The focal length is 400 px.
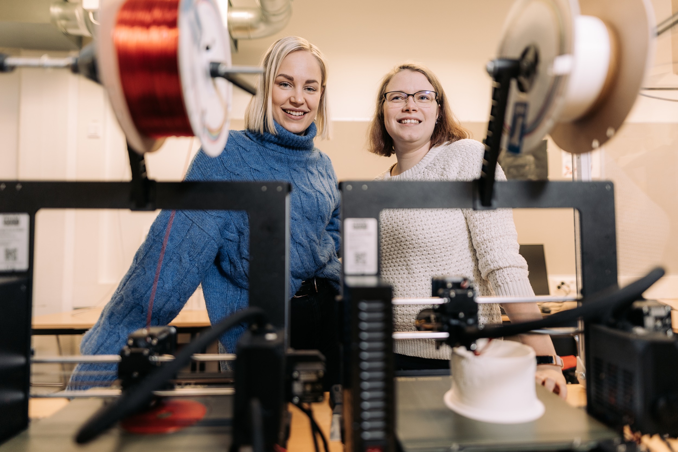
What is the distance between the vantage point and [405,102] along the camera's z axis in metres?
1.37

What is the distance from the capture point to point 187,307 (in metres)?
2.66

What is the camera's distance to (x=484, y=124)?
2.89 metres

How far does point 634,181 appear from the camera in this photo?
1.70m

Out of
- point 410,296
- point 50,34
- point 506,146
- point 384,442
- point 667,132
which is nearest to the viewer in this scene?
point 384,442

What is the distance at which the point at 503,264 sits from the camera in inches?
42.0

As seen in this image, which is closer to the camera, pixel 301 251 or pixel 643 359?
pixel 643 359

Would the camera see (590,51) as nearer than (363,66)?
Yes

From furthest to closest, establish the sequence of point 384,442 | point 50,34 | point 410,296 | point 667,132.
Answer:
point 50,34 > point 667,132 > point 410,296 > point 384,442

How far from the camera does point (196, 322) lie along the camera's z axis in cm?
222

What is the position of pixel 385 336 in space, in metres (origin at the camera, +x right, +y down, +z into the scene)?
(0.06, 0.14, 0.49)

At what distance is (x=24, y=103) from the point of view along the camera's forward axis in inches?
106

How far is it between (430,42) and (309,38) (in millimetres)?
885

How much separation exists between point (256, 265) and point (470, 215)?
762 mm

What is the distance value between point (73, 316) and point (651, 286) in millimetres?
2801

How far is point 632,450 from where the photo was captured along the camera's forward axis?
499 millimetres

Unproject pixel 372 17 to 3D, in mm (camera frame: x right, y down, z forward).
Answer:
(241, -1513, 2885)

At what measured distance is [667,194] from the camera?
171cm

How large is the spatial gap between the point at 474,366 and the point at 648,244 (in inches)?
57.3

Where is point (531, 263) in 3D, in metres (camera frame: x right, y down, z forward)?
(1.25, 0.24, 2.58)

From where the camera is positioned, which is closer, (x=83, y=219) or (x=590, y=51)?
(x=590, y=51)

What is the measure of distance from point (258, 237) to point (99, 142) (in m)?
2.71

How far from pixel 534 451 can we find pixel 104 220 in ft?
9.82
